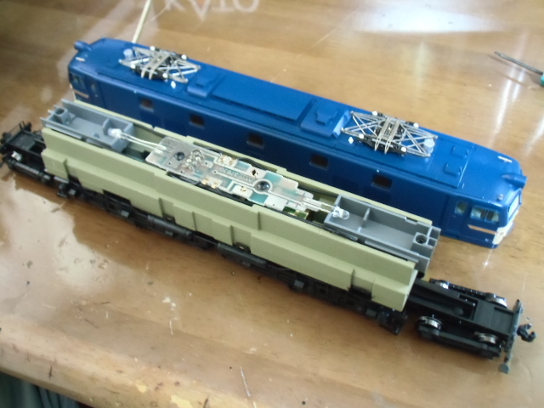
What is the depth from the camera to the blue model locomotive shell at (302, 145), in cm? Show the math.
Edge pixels: (74, 47), (517, 210)
Real size parallel to the image plane ≈ 22.8 cm
Size in pixels = √((517 − 74)² + (210 − 47)²) = 472 px
Focal length ≈ 600 px
Depth = focal length × real size / size in pixels = 600 × 22.8 / 472 = 29.0 cm
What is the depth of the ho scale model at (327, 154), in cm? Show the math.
Edge pixels: (71, 58), (518, 209)
Real size parallel to the image plane ≈ 22.8 cm
Size in pixels = √((518 − 71)² + (209 − 58)²) = 472 px
Depth = focal length × real size / size in pixels = 600 × 22.8 / 472 = 29.0 cm
